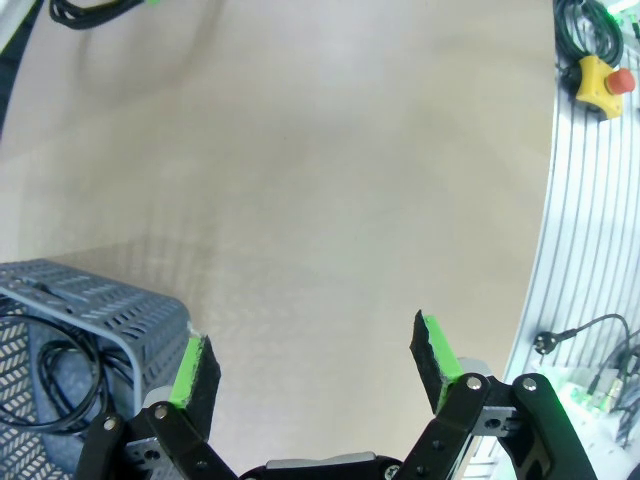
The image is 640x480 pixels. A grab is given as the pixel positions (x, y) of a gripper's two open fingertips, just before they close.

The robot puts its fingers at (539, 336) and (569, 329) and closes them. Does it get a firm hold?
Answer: No

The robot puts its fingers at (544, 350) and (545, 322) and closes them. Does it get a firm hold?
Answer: Yes

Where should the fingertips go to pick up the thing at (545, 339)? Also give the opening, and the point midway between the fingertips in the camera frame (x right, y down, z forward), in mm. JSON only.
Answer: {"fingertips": [[551, 316], [571, 341]], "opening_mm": 68, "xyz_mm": [366, 128, 460]}

